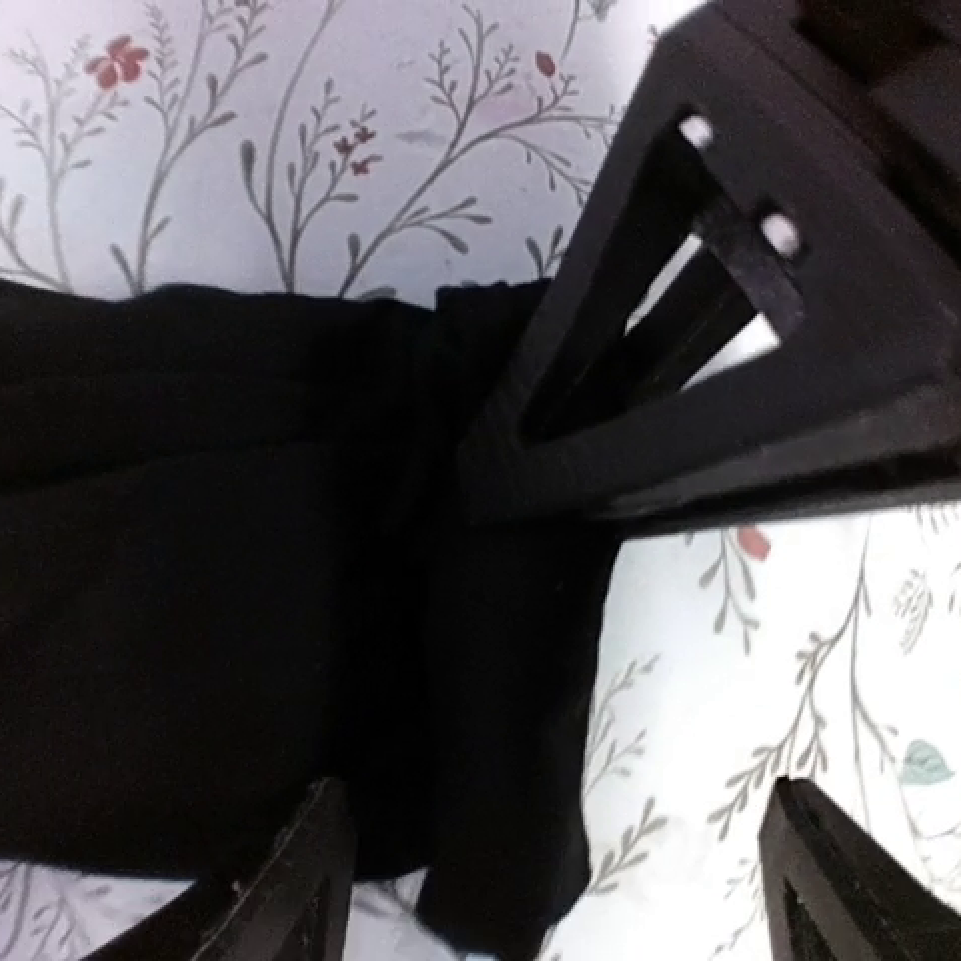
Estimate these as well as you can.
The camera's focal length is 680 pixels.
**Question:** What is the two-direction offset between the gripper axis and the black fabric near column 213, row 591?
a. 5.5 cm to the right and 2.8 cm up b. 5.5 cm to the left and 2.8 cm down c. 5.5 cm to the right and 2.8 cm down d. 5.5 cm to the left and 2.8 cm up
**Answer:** d.

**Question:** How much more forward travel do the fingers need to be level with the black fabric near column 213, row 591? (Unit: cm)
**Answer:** 1.7 cm

